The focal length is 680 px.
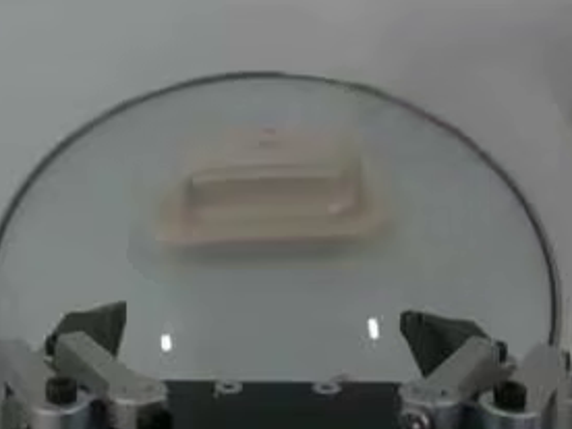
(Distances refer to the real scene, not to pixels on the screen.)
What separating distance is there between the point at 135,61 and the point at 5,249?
0.168 m

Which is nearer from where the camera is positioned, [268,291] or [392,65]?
[268,291]

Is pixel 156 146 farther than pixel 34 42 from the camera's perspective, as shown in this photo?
No

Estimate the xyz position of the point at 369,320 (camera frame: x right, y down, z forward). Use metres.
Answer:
(0.038, 0.048, 0.324)

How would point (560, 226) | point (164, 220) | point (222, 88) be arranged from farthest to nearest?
point (222, 88) > point (560, 226) > point (164, 220)

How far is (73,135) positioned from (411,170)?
19.8 centimetres

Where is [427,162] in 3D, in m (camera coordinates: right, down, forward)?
(0.079, -0.030, 0.392)

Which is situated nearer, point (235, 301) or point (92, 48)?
point (235, 301)

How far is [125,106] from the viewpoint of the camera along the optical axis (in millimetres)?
416

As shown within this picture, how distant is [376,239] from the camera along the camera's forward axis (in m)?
0.354

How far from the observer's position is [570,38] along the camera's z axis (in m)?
0.484

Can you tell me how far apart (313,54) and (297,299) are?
0.199m

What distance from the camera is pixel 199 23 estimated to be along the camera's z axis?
1.579 feet

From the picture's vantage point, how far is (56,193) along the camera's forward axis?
0.368m

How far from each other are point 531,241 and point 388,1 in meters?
0.234

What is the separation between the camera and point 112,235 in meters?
0.351

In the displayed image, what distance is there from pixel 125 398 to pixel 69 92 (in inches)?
12.73

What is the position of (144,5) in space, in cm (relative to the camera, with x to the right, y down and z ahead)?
(-10.7, -15.7, 49.4)

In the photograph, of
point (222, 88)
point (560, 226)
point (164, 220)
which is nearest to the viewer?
point (164, 220)

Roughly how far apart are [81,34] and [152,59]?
0.203 ft

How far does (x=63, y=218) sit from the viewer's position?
1.173 ft

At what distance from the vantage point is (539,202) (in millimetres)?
381

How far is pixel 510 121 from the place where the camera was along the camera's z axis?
42.4 cm
